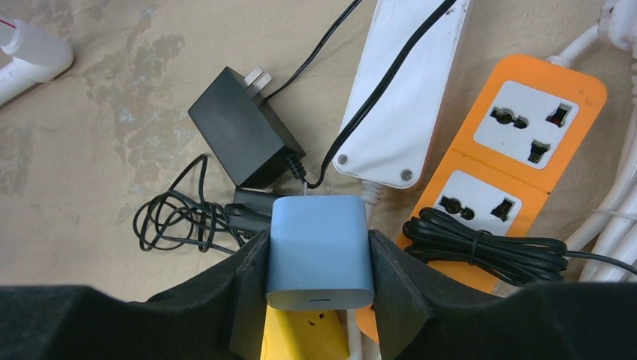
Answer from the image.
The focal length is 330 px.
Suppose something hits the blue plug @ (x=320, y=251) on the side next to the orange power strip @ (x=518, y=157). Does the blue plug @ (x=320, y=251) move right or left in the image?
Left
Adding atmospheric haze in post, where far objects fade toward gray, which of the black adapter @ (x=244, y=139) or the blue plug @ (x=320, y=251) would fade more toward gray?
The black adapter
Would a sideways shift to the camera's right take the gripper away from or toward the white power strip @ (x=402, y=97)?
Toward
Does nudging the black adapter @ (x=244, y=139) on its left side, as the camera sees it, move it farther or closer, relative to the white power strip @ (x=402, y=97)?
Closer
An arrow drawn on the photo from the orange power strip @ (x=518, y=157) to the black adapter @ (x=244, y=139) points which way horizontally, left or right?
Left
